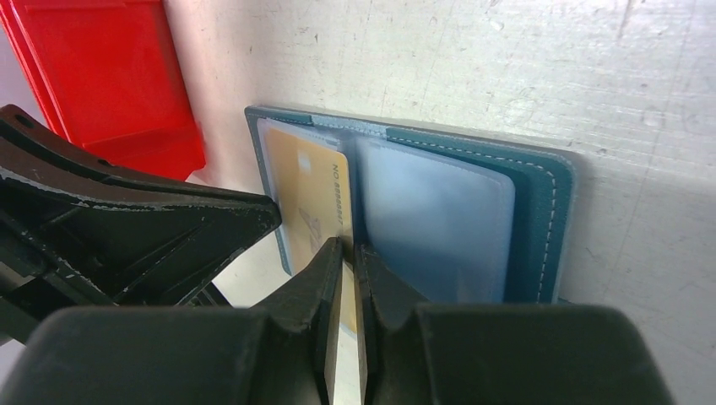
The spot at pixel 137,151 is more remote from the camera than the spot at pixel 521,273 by 14.4 centimeters.
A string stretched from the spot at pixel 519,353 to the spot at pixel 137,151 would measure 27.3 centimeters.
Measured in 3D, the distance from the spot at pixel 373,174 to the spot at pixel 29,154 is 12.8 centimeters.
